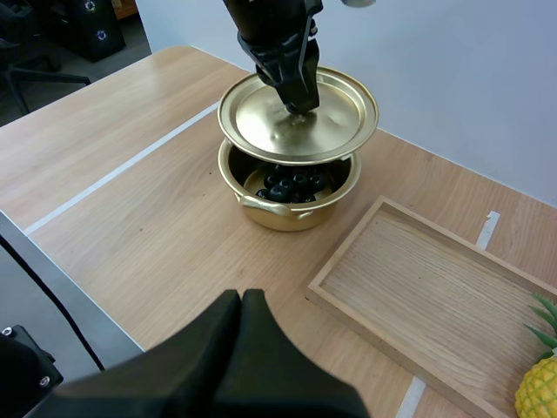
Checking: how far is the yellow toy pineapple at (540,383) from my camera right now? A rough figure will do.
26 cm
Would the shallow wooden tray at (435,292) be more than 65 cm from the camera in this shot? Write 1 for yes and 0 for no.
0
Which is the far one, the spot at pixel (500,73) or the spot at pixel (53,347)?
The spot at pixel (53,347)
I want to know how far the yellow toy pineapple at (540,383) is from the gold pot at (291,198). A rough figure will do.
27 cm
quick q: the gold pot at (291,198) under 66 cm from the cam? Write 1 for yes and 0 for no.
1
